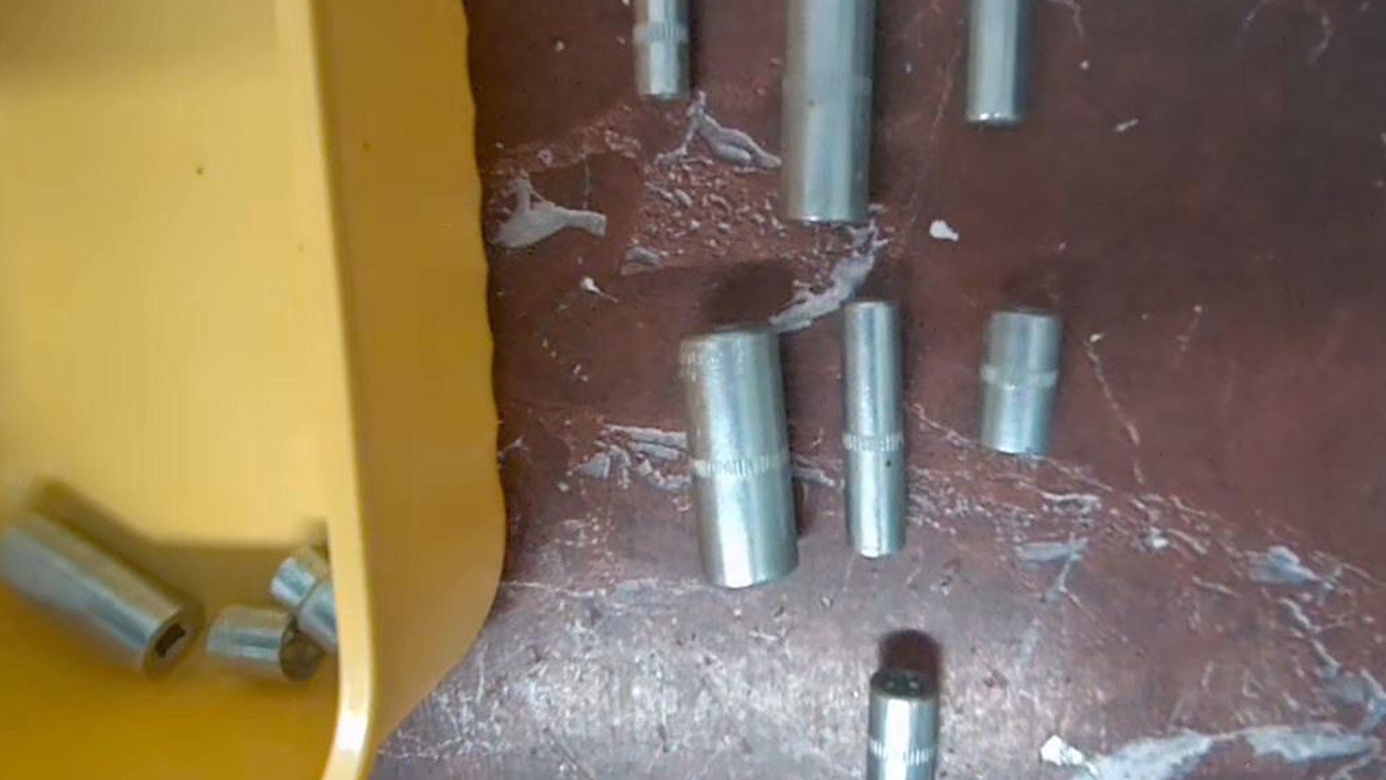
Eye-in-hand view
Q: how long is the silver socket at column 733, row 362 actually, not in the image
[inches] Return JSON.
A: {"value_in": 1.8}
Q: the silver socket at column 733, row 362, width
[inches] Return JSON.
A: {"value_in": 0.8}
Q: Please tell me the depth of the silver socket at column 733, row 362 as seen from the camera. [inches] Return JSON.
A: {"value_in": 6.9}
